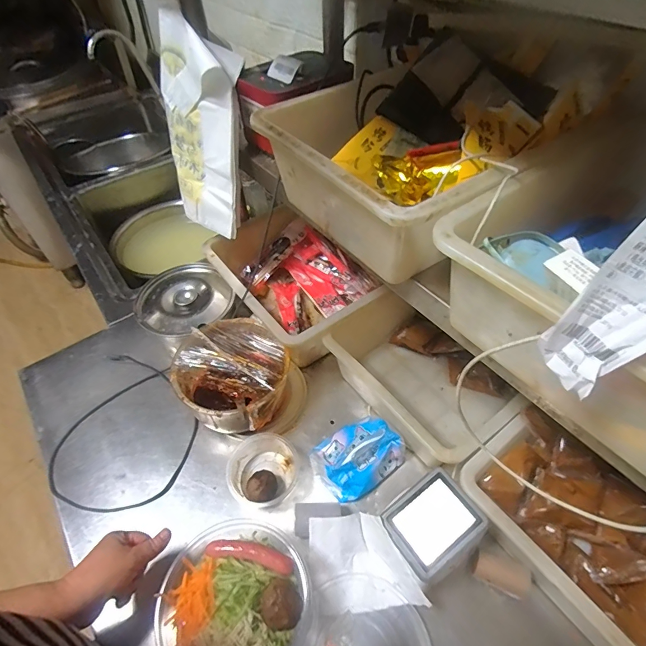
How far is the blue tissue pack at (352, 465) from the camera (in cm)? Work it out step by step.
Edges: (324, 486), (395, 431)
Real size ~ 13.1 cm
Size in the image = sqrt((395 - 324)**2 + (486 - 431)**2) = 90 px
Focal length ~ 400 px
Distance = focal length * real size / size in the image = 400 * 13.1 / 90 = 58.2 cm
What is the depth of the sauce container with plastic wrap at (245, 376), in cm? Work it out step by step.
Edges: (192, 329), (276, 418)
Real size ~ 19.9 cm
Size in the image = sqrt((276 - 192)**2 + (418 - 329)**2) = 122 px
Distance = focal length * real size / size in the image = 400 * 19.9 / 122 = 65.2 cm
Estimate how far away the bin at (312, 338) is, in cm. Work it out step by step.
Edges: (214, 237), (321, 358)
Real size ~ 31.5 cm
Size in the image = sqrt((321 - 214)**2 + (358 - 237)**2) = 162 px
Distance = focal length * real size / size in the image = 400 * 31.5 / 162 = 77.8 cm
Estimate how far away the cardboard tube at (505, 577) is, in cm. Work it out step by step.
Edges: (472, 556), (531, 589)
Real size ~ 8.4 cm
Size in the image = sqrt((531 - 472)**2 + (589 - 556)**2) = 68 px
Distance = focal length * real size / size in the image = 400 * 8.4 / 68 = 49.4 cm
